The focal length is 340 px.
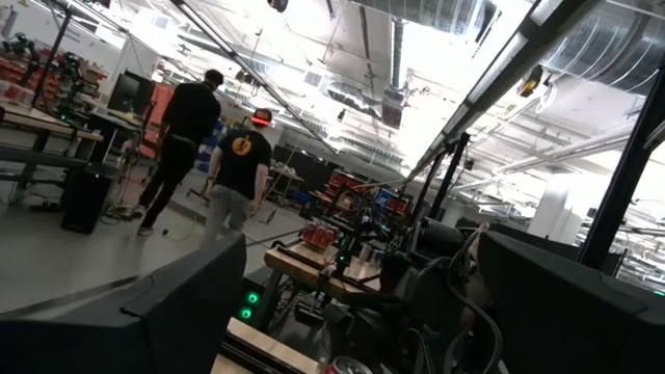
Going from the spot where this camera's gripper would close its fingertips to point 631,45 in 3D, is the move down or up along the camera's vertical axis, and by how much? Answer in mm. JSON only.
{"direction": "up", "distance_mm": 865}

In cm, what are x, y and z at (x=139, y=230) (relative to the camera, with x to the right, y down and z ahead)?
(-210.3, 43.4, 361.2)

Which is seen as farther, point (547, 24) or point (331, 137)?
point (331, 137)

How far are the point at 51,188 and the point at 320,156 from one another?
3638 mm

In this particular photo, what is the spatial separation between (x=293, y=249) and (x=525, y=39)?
1.676 meters

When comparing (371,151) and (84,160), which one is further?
(371,151)

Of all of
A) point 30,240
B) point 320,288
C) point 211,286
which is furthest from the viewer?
point 30,240

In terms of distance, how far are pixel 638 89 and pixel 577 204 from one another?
230.4cm

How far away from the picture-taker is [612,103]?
124.58 inches

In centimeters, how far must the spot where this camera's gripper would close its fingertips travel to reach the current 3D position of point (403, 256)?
57.4

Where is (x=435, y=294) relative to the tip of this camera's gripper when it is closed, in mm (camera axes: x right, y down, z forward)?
(105, 100, 273)

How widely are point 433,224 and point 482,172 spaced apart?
17.794 ft

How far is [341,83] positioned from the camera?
533.0 cm

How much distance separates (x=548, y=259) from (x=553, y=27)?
1717mm

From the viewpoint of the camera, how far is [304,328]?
2.817 m

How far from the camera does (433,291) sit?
38.2 cm

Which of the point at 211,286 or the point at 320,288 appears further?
the point at 320,288

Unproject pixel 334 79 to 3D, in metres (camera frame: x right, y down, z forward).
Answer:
(-0.008, -1.743, 5.313)

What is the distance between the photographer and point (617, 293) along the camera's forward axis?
6.5 centimetres

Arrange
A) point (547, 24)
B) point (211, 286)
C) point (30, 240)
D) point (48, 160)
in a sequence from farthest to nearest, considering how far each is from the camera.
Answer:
1. point (48, 160)
2. point (30, 240)
3. point (547, 24)
4. point (211, 286)

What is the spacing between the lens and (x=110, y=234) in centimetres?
328.4

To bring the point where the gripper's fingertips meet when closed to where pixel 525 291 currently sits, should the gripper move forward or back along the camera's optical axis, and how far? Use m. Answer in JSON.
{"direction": "back", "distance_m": 0.026}

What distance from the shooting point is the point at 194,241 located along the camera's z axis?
160.35 inches

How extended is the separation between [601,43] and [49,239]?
4195 millimetres

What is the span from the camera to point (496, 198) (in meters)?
5.326

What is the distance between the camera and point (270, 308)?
2.175 m

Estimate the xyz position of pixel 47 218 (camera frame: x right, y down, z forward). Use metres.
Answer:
(-2.628, 0.264, 3.047)
